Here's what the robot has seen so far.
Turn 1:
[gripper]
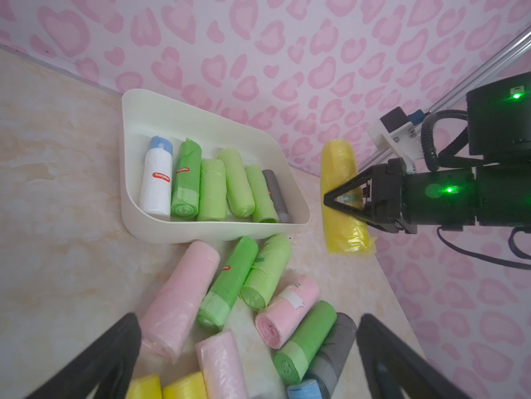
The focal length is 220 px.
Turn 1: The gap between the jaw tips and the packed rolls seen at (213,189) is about 31.3 cm.
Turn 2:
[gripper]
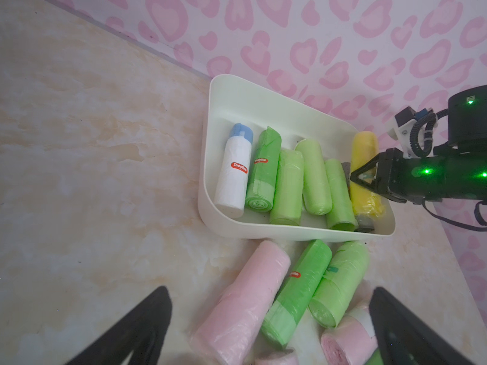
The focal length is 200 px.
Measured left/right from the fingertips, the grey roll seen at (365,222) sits 18.0 cm to the right.
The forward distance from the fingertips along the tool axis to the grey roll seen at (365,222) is 25.0 cm.
